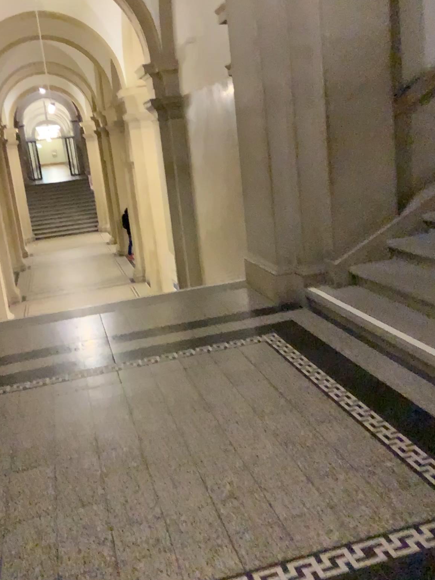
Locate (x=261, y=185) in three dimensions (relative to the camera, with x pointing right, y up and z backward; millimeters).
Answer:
(357, 846, -4870)

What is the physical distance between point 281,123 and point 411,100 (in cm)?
107

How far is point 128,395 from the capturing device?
139 inches

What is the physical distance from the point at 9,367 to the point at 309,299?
2.22 m

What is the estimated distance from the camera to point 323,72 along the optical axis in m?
4.32

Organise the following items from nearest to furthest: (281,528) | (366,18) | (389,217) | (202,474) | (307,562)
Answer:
(307,562), (281,528), (202,474), (366,18), (389,217)

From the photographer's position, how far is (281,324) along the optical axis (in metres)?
4.50

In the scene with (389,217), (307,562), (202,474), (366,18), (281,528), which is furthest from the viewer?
(389,217)

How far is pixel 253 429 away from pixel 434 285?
1776 mm

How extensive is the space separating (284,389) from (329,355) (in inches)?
22.0

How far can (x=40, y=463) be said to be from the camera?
2830 mm

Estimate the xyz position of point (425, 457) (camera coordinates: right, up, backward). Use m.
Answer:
(0.87, -0.70, -2.58)

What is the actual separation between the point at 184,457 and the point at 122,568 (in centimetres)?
71

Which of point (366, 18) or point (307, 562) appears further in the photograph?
point (366, 18)

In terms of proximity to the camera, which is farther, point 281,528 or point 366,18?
point 366,18

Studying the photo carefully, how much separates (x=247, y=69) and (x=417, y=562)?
3.77 m

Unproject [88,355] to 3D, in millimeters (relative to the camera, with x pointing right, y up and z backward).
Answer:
(-913, -465, -4268)

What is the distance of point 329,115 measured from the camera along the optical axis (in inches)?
172

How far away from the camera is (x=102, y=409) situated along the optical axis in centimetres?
336

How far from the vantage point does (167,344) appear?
4338 millimetres

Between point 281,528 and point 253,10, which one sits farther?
point 253,10

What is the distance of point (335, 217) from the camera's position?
179 inches

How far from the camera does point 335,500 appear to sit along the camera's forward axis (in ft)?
7.73
